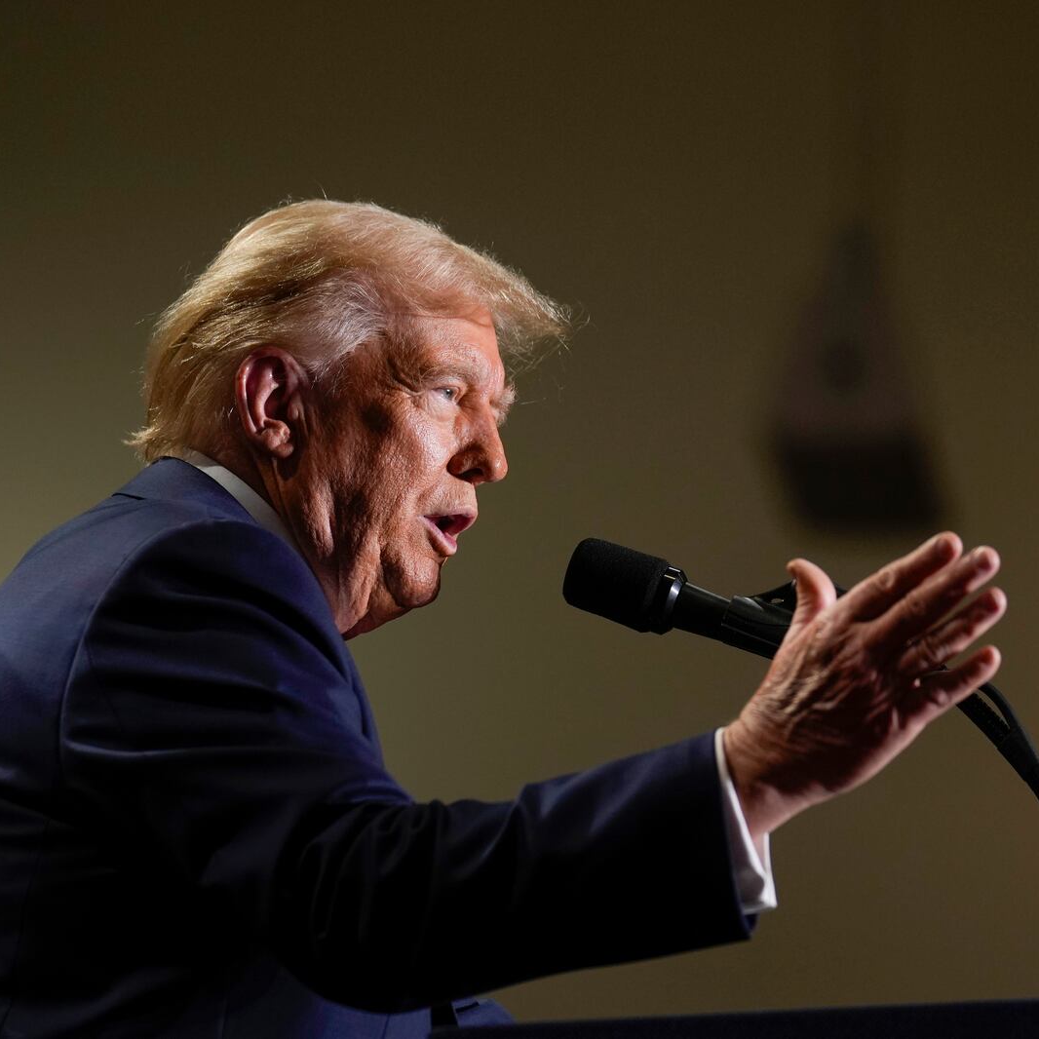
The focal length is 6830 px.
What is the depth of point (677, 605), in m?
3.794
